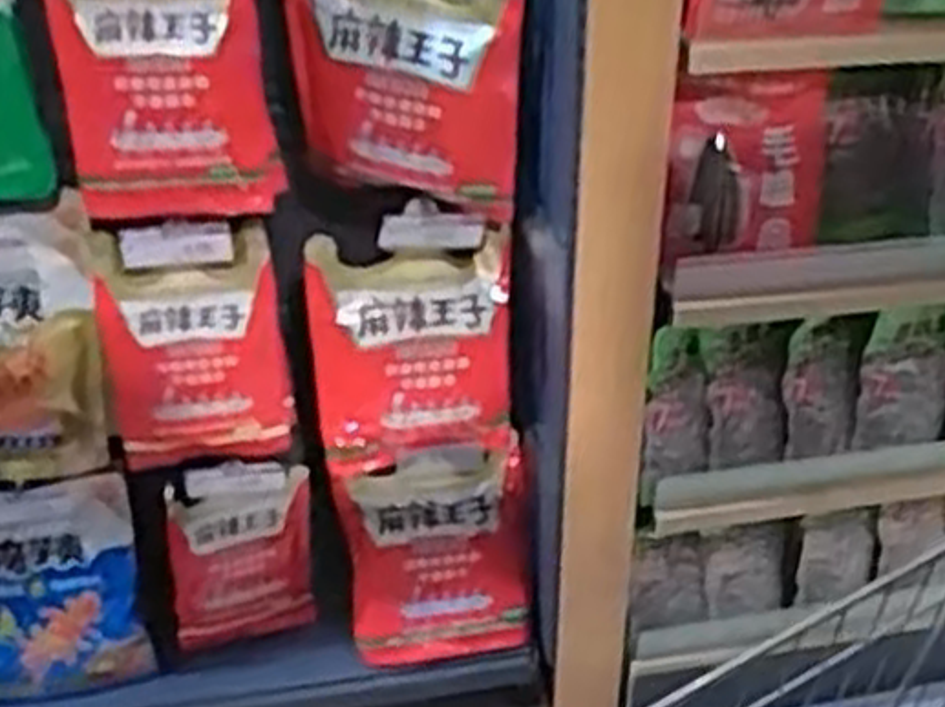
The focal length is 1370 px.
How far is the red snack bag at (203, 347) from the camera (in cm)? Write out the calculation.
Opposite edges: (180, 224), (205, 459)
True span: about 25.1 cm
Span in pixels = sqrt((205 - 180)^2 + (459 - 224)^2) = 236 px
Distance from the camera = focal length * true span / span in pixels = 1370 * 25.1 / 236 = 145.7 cm
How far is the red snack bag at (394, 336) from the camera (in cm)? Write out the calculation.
Opposite edges: (331, 236), (331, 472)
True span: about 26.2 cm
Span in pixels = 472 - 236 = 236 px
Distance from the camera = focal length * true span / span in pixels = 1370 * 26.2 / 236 = 152.1 cm
